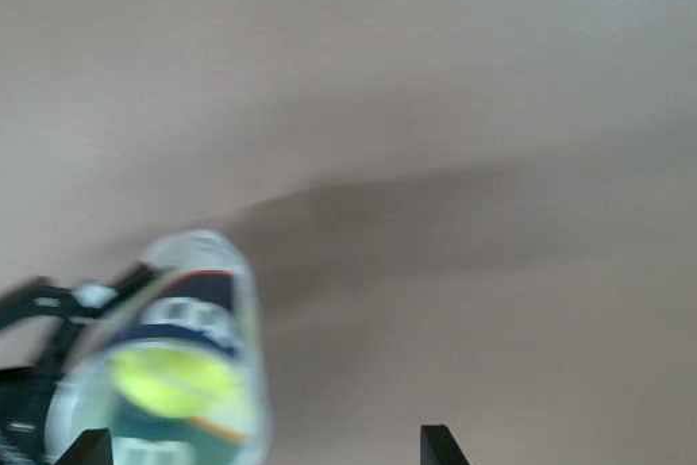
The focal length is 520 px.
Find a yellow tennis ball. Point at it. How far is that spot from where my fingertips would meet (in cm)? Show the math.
Where the fingertips would meet: at (267, 435), depth ~ 16.4 cm
Yellow tennis ball: at (170, 381), depth ~ 23.7 cm
Ahead = object depth - fingertip depth = 23.7 - 16.4 = 7.3 cm
Right of the fingertips ~ -4.9 cm
Down from the fingertips ~ 0.2 cm
Straight-line distance = sqrt(ahead**2 + right**2 + down**2) = sqrt(7.3**2 + (-4.9)**2 + 0.2**2) = 8.8 cm
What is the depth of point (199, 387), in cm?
23.6
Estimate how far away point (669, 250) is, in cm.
34.2
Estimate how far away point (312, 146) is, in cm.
38.1
